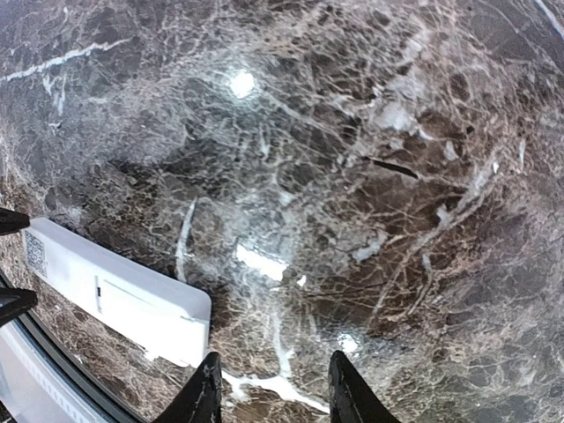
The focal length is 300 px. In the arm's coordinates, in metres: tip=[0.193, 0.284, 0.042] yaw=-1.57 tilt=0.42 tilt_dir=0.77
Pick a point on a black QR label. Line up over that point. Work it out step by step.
Black QR label: at (33, 246)
Going straight down, the gripper lands at: (298, 321)
Offset right in the image ≈ -0.167 m
Offset up in the image ≈ 0.022 m
Image right, in the arm's axes = (cos(yaw), sin(yaw)) = (cos(-1.57), sin(-1.57)) = (0.001, -1.000)
Image up, in the arm's axes = (-sin(yaw), cos(yaw)) = (1.000, 0.001)
Move = offset right × image right + offset up × image up = -0.167 × (0.001, -1.000) + 0.022 × (1.000, 0.001) = (0.022, 0.167) m
Target = tip + move = (0.193, 0.284) + (0.022, 0.167) = (0.215, 0.451) m
Length of the move = √(0.022² + 0.167²) = 0.168 m
Lined up before the move (within 0.02 m)? 0.168 ≥ 0.02, so no
